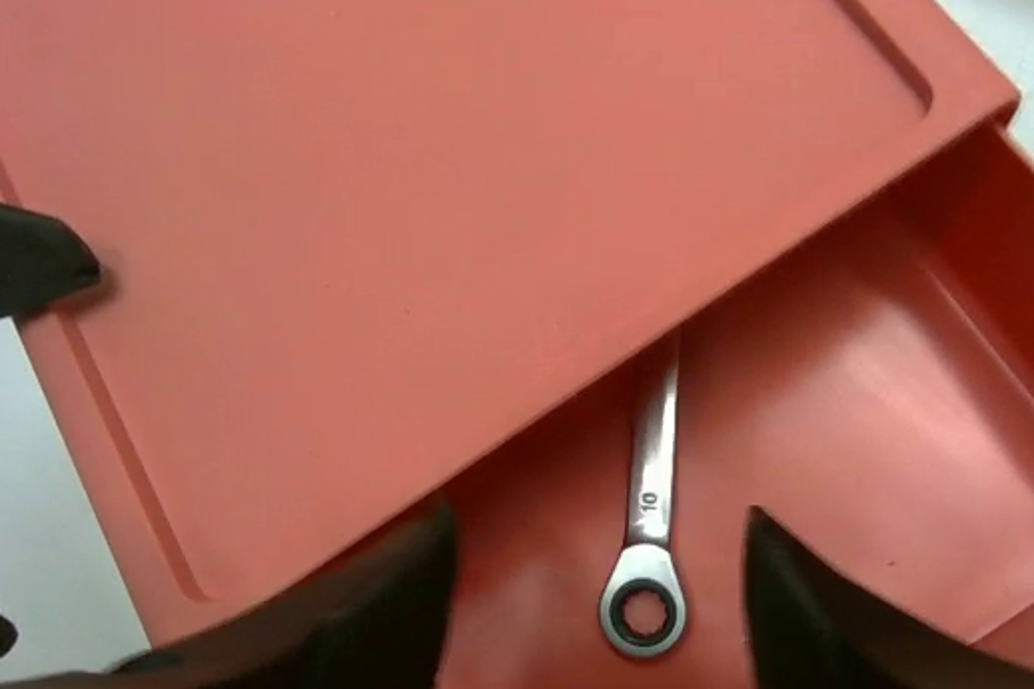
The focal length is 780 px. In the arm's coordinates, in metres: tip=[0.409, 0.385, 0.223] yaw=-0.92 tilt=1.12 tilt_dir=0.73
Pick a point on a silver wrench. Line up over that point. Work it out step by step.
Silver wrench: pixel (645, 570)
Going straight down, the gripper lands at: (637, 547)
Error right in the image ≈ 0.002 m
Error up in the image ≈ -0.005 m
Image right, in the arm's axes = (cos(yaw), sin(yaw)) = (cos(-0.92), sin(-0.92)) = (0.606, -0.796)
Image up, in the arm's axes = (-sin(yaw), cos(yaw)) = (0.796, 0.606)
Move = error right × image right + error up × image up = 0.002 × (0.606, -0.796) + (-0.005) × (0.796, 0.606) = (-0.003, -0.005) m
New position = tip + move = (0.409, 0.385) + (-0.003, -0.005) = (0.406, 0.380) m
Distance to move = √((-0.003)² + (-0.005)²) = 0.006 m
Lined up already (within 0.02 m)? 0.006 < 0.02, so yes
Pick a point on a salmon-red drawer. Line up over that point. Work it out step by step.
Salmon-red drawer: pixel (402, 284)
Going straight down, the gripper lands at: (637, 547)
Error right in the image ≈ -0.036 m
Error up in the image ≈ 0.044 m
Image right, in the arm's axes = (cos(yaw), sin(yaw)) = (cos(-0.92), sin(-0.92)) = (0.606, -0.796)
Image up, in the arm's axes = (-sin(yaw), cos(yaw)) = (0.796, 0.606)
Move = error right × image right + error up × image up = -0.036 × (0.606, -0.796) + 0.044 × (0.796, 0.606) = (0.013, 0.055) m
New position = tip + move = (0.409, 0.385) + (0.013, 0.055) = (0.422, 0.440) m
Distance to move = √(0.013² + 0.055²) = 0.057 m
Lined up already (within 0.02 m)? 0.057 ≥ 0.02, so no
